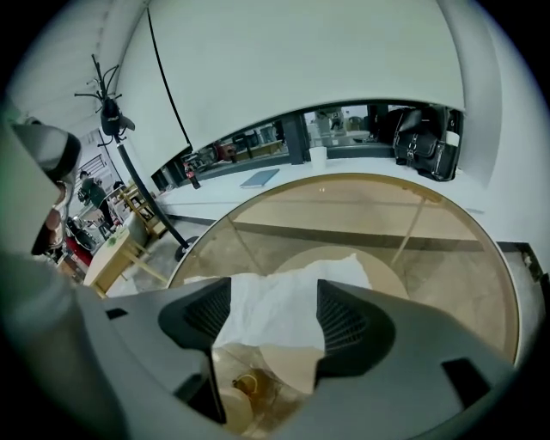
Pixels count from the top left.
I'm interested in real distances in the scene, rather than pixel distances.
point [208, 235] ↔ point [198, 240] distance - 0.03 metres
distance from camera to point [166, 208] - 1.50 metres
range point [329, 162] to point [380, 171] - 0.26 metres
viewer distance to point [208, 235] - 0.29 metres
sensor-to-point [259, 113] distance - 0.56 metres
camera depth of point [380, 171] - 0.44 metres
